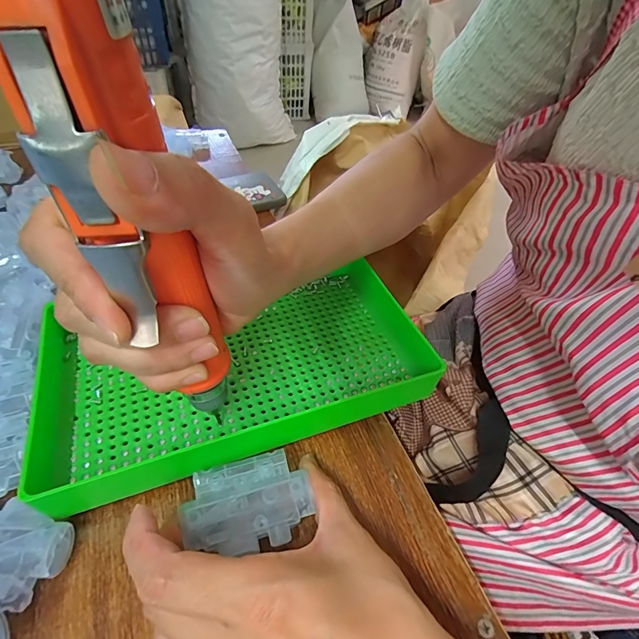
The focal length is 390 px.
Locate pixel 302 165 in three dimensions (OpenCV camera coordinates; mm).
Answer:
(-20, -180, 459)

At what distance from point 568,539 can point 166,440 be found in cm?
28.0

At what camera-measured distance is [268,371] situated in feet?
0.93

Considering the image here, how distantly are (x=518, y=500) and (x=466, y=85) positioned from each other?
296mm

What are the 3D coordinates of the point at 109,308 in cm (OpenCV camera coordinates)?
(-7.0, -0.4, 13.0)

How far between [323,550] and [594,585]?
0.723 ft

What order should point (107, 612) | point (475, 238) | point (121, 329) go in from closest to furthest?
1. point (121, 329)
2. point (107, 612)
3. point (475, 238)

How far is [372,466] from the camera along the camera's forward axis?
0.819 ft

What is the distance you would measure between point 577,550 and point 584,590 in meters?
0.03

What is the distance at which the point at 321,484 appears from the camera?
0.707 ft

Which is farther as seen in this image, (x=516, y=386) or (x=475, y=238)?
(x=475, y=238)

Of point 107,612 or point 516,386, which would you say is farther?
point 516,386

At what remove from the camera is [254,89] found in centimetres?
183.2

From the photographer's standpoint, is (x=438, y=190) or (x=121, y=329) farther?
(x=438, y=190)

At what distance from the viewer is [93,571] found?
20.2 centimetres

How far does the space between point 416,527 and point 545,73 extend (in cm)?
28.2

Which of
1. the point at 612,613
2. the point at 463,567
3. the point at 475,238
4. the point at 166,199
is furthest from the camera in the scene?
the point at 475,238

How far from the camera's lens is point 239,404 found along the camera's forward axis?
262mm

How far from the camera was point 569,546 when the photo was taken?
27.0cm

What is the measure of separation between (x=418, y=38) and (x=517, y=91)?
232.0 cm

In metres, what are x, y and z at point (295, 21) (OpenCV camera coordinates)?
(-0.120, -1.507, 1.985)

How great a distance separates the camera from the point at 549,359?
283mm

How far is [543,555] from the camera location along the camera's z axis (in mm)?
272
